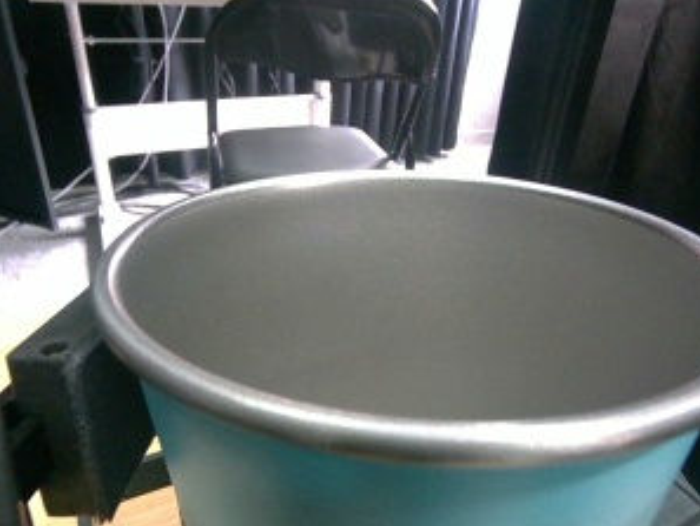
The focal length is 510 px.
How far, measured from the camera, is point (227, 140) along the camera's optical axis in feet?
3.86

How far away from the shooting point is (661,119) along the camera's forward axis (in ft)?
4.23

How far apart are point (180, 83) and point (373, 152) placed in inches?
37.60

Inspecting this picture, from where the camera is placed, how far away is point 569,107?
52.35 inches

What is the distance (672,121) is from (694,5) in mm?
258

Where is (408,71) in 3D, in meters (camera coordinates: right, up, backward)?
(0.110, 0.357, -0.955)

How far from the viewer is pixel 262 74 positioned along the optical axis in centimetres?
193.3

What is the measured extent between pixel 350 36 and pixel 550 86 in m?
0.64

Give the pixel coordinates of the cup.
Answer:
(437,286)

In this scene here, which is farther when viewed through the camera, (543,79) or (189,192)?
(189,192)

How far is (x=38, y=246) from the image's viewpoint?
5.148 ft

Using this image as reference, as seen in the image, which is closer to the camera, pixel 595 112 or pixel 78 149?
pixel 595 112

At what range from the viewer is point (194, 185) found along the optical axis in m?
1.97

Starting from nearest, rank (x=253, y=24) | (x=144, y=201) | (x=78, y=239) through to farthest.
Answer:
(x=253, y=24) < (x=78, y=239) < (x=144, y=201)

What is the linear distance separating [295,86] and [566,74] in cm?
106.8

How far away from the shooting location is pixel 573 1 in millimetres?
1214

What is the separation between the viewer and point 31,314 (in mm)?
317

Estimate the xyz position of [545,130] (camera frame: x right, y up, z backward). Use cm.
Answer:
(51.4, 34.7, -134.4)
